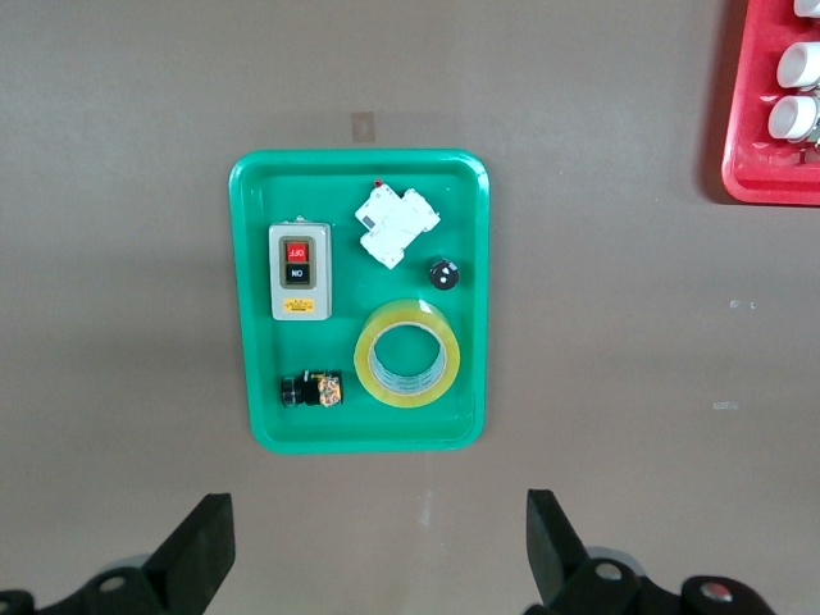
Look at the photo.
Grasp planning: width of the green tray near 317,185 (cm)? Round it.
26 cm
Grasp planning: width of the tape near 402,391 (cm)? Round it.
11 cm
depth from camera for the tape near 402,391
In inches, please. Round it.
21 in
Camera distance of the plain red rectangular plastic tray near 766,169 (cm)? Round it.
53 cm
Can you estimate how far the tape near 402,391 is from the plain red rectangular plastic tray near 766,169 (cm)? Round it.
46 cm
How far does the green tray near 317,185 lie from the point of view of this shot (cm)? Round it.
52 cm
